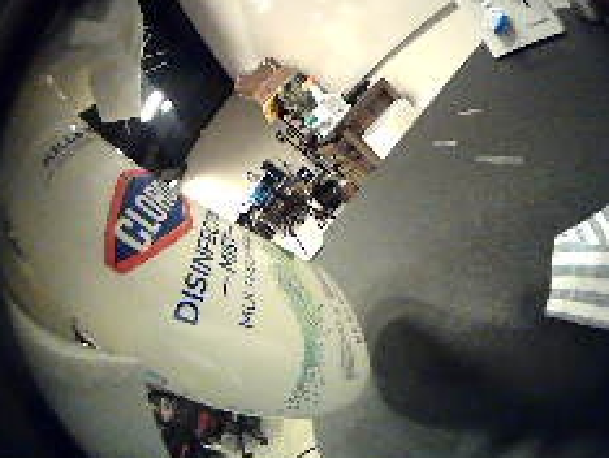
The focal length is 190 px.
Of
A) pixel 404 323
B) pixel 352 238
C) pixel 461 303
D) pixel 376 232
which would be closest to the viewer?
pixel 461 303

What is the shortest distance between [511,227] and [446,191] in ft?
0.28

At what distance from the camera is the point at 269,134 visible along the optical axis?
5527 mm

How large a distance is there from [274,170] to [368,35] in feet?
15.40

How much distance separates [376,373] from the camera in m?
0.12

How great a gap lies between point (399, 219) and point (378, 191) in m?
0.10

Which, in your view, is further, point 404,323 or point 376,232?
point 376,232

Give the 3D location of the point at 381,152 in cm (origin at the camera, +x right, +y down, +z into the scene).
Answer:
(33.6, -34.7, 79.5)

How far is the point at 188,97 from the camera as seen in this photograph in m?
4.09

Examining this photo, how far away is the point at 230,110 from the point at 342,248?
672.6cm

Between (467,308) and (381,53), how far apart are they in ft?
3.93

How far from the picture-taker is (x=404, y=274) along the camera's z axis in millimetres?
155

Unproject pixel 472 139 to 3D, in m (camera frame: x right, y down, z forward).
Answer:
(0.186, -0.102, 0.155)

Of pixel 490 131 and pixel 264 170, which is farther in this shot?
pixel 264 170

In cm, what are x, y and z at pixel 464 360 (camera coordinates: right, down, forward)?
(8.5, 7.9, 7.5)

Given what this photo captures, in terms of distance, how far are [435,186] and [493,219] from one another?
87 millimetres

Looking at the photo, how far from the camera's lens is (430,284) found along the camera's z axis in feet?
0.41

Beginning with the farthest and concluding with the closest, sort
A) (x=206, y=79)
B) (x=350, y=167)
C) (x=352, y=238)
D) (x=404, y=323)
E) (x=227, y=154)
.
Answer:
1. (x=227, y=154)
2. (x=206, y=79)
3. (x=350, y=167)
4. (x=352, y=238)
5. (x=404, y=323)

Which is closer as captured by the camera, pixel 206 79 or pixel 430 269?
pixel 430 269

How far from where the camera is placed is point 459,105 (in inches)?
8.20

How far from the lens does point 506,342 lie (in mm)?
59

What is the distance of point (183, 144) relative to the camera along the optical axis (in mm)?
5433

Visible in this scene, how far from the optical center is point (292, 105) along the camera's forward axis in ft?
3.52
